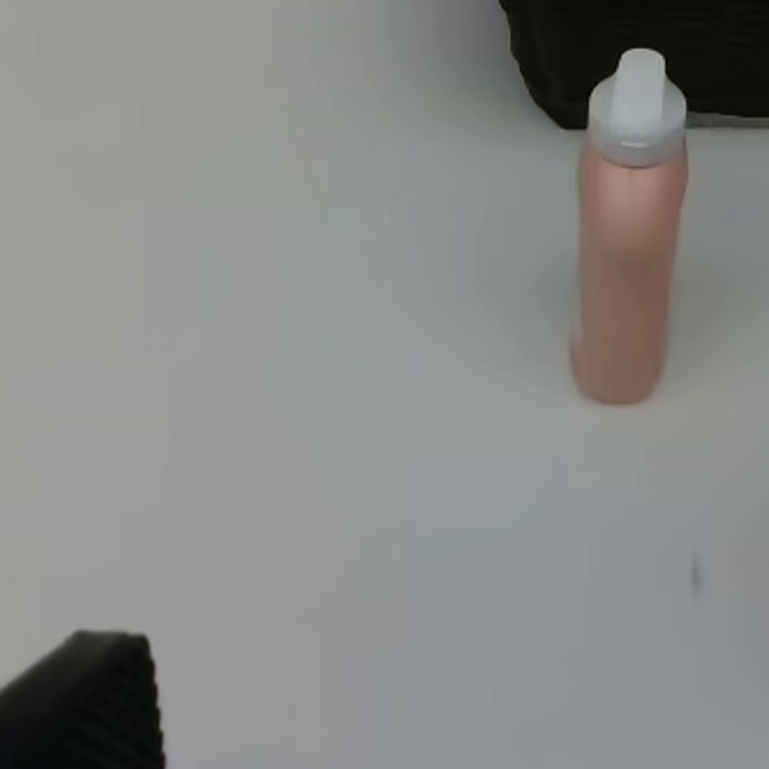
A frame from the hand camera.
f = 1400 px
What would you say the width of the pink bottle at pixel (x=629, y=250) is?
Answer:
30 millimetres
How far back from the lens is the pink bottle at pixel (x=629, y=250)?
Answer:
414 millimetres
